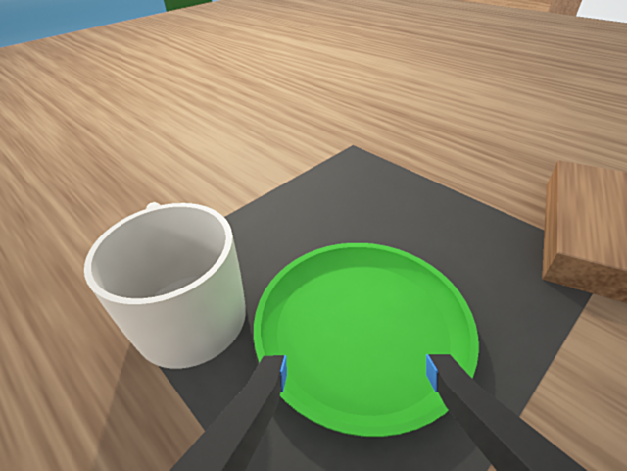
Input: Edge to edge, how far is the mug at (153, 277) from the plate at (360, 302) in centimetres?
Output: 0.9
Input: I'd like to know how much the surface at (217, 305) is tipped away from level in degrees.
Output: 89
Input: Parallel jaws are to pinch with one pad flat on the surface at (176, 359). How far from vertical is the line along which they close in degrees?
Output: 86
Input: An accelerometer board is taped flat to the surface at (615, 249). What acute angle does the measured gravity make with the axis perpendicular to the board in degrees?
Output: 0
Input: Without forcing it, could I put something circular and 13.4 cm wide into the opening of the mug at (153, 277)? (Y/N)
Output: N
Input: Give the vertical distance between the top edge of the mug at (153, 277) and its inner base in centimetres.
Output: 6.2
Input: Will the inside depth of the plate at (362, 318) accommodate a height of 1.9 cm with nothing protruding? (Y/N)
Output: N
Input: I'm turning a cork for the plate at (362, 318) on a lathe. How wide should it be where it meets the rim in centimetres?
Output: 12.5
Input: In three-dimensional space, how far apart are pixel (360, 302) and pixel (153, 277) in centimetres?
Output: 14.1
